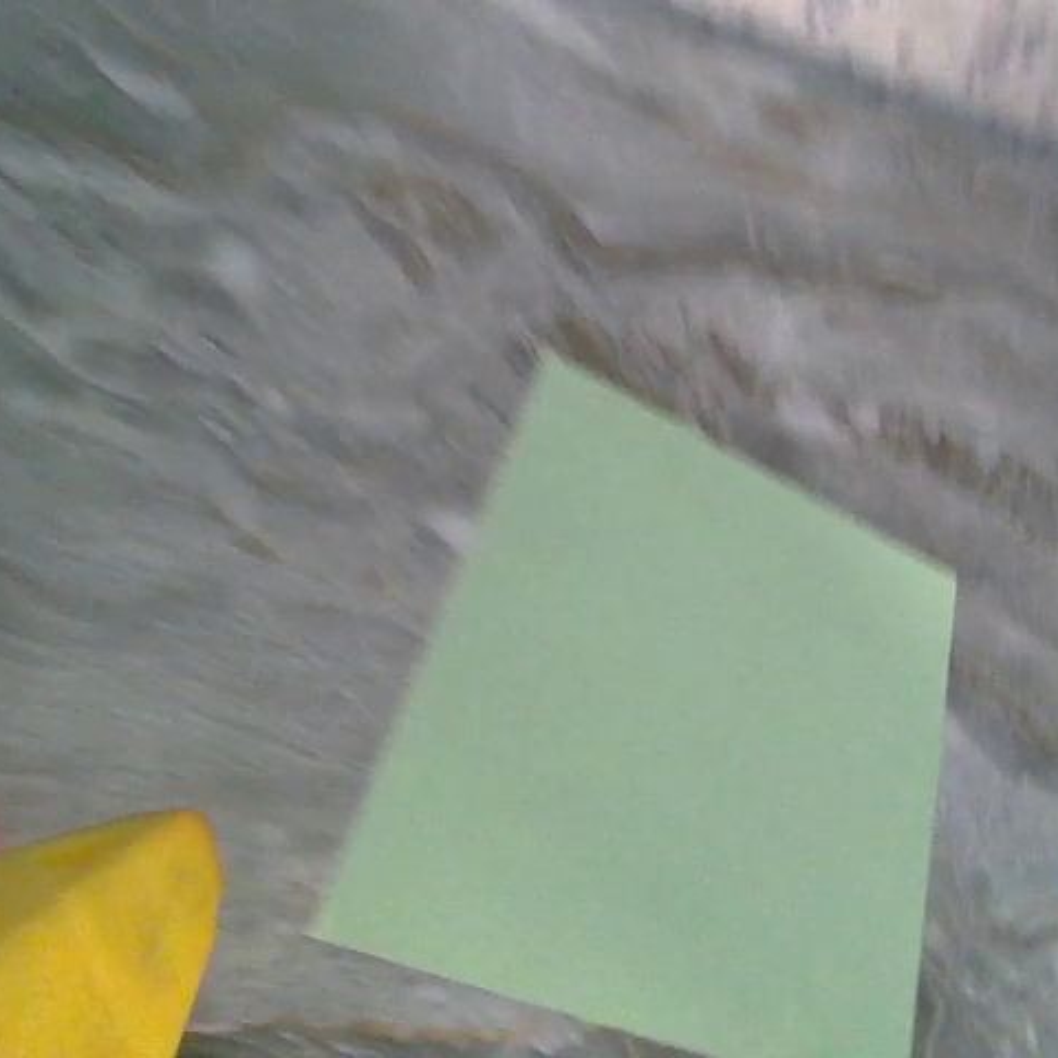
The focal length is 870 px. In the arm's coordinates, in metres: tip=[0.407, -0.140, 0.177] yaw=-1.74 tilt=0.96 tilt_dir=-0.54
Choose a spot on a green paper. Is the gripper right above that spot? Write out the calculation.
Green paper: pixel (649, 816)
Going straight down, the gripper lands at: (361, 890)
Error right in the image ≈ 0.084 m
Error up in the image ≈ 0.023 m
Image right, in the arm's axes = (cos(yaw), sin(yaw)) = (cos(-1.74), sin(-1.74)) = (-0.168, -0.986)
Image up, in the arm's axes = (-sin(yaw), cos(yaw)) = (0.986, -0.168)
Move = error right × image right + error up × image up = 0.084 × (-0.168, -0.986) + 0.023 × (0.986, -0.168) = (0.009, -0.087) m
New position = tip + move = (0.407, -0.140) + (0.009, -0.087) = (0.416, -0.227) m
Distance to move = √(0.009² + (-0.087)²) = 0.087 m
Lined up (within 0.02 m)? 0.087 ≥ 0.02, so no
